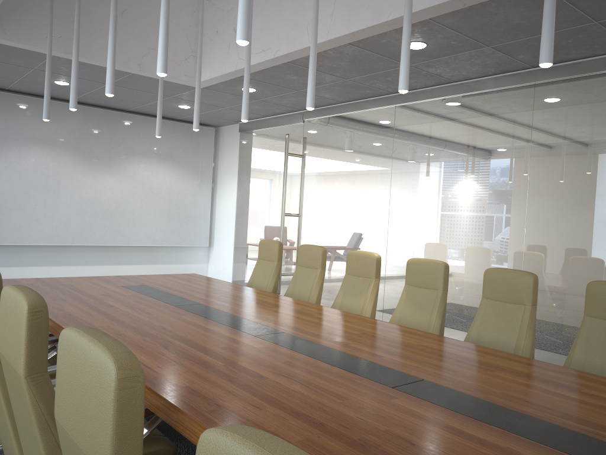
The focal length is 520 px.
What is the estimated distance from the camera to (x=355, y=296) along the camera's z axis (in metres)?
5.29

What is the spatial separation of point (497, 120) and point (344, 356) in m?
4.14

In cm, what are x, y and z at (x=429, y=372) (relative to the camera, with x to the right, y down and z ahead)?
(71, 81, 295)

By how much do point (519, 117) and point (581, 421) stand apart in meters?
4.37

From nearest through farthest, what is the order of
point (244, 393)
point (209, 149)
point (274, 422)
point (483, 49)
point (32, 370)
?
point (32, 370) < point (274, 422) < point (244, 393) < point (483, 49) < point (209, 149)

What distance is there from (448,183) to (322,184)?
2.41m

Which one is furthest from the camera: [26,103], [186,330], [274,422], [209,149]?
[209,149]

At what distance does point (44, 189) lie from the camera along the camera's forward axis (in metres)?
8.94

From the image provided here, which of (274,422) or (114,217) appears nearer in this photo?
(274,422)

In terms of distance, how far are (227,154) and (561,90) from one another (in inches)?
267

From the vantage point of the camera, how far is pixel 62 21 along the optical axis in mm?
6208

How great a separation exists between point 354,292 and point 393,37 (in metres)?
2.53

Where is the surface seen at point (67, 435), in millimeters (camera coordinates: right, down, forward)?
(-602, 531, 1343)

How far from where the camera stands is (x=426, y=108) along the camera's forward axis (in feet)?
22.8

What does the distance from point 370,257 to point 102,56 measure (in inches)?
165

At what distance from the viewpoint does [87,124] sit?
933cm

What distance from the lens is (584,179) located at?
5.38 metres

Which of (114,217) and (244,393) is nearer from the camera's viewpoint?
(244,393)

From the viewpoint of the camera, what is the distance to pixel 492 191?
6173mm

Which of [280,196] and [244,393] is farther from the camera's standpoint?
[280,196]

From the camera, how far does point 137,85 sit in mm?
7733

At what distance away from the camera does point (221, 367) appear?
2.81 m

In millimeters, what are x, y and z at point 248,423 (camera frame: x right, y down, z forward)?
(-218, 778, 2087)
